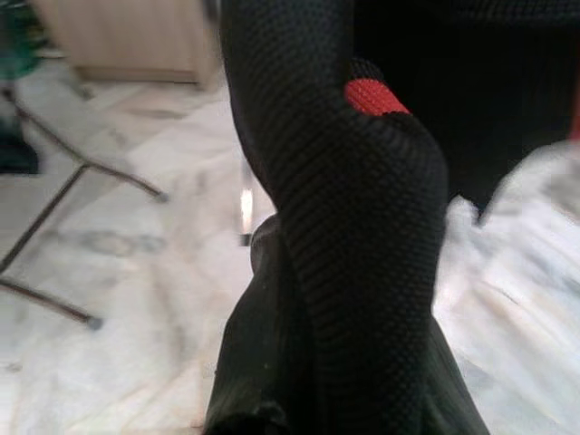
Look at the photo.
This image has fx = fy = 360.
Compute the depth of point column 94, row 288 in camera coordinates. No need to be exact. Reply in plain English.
The picture puts point column 94, row 288 at a depth of 862 millimetres.
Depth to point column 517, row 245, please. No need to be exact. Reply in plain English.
The range from the camera to point column 517, row 245 is 908 millimetres.
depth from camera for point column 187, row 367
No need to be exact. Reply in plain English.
The camera depth at point column 187, row 367 is 753 millimetres.
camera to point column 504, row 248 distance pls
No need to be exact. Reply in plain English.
From the viewpoint of this photo, point column 504, row 248 is 902 millimetres away.
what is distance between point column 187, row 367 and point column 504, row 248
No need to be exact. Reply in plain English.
The vector from point column 187, row 367 to point column 504, row 248 has a length of 798 millimetres.
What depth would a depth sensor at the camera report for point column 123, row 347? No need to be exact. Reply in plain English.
From where the picture was taken, point column 123, row 347 is about 783 millimetres away.
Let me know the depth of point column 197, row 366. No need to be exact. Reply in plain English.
From the viewpoint of this photo, point column 197, row 366 is 753 millimetres away.
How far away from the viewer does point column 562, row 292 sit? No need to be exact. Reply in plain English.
The camera is separated from point column 562, row 292 by 832 millimetres.
